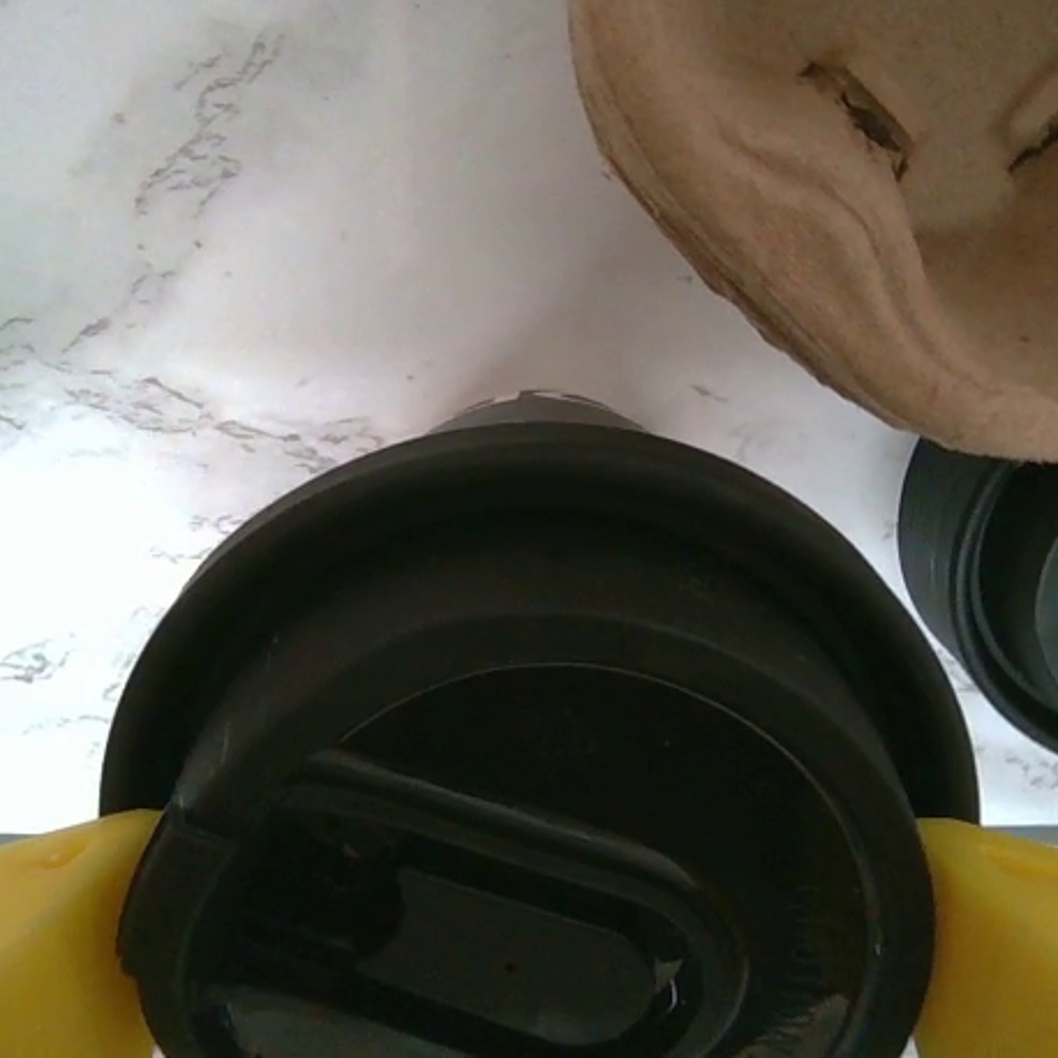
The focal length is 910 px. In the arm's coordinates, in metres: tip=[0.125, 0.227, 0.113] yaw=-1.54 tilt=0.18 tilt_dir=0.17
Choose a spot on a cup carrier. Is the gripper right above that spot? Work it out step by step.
Cup carrier: pixel (948, 181)
Going straight down, the gripper lands at: (535, 856)
Gap right in the picture ≈ 0.062 m
Gap up in the picture ≈ 0.070 m
Picture right, in the arm's axes = (cos(yaw), sin(yaw)) = (cos(-1.54), sin(-1.54)) = (0.031, -1.000)
Picture up, in the arm's axes = (-sin(yaw), cos(yaw)) = (1.000, 0.031)
Move = gap right · picture right + gap up · picture up = 0.062 · (0.031, -1.000) + 0.070 · (1.000, 0.031) = (0.072, -0.060) m
New position = tip + move = (0.125, 0.227) + (0.072, -0.060) = (0.197, 0.167) m
Distance to move = √(0.072² + (-0.060)²) = 0.094 m
Lined up (within 0.02 m)? 0.094 ≥ 0.02, so no
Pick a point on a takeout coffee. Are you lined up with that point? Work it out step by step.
Takeout coffee: pixel (544, 735)
Going straight down, the gripper lands at: (535, 856)
Gap right in the picture ≈ 0.002 m
Gap up in the picture ≈ 0.022 m
Picture right, in the arm's axes = (cos(yaw), sin(yaw)) = (cos(-1.54), sin(-1.54)) = (0.031, -1.000)
Picture up, in the arm's axes = (-sin(yaw), cos(yaw)) = (1.000, 0.031)
Move = gap right · picture right + gap up · picture up = 0.002 · (0.031, -1.000) + 0.022 · (1.000, 0.031) = (0.022, -0.001) m
New position = tip + move = (0.125, 0.227) + (0.022, -0.001) = (0.147, 0.226) m
Distance to move = √(0.022² + (-0.001)²) = 0.022 m
Lined up (within 0.02 m)? 0.022 ≥ 0.02, so no
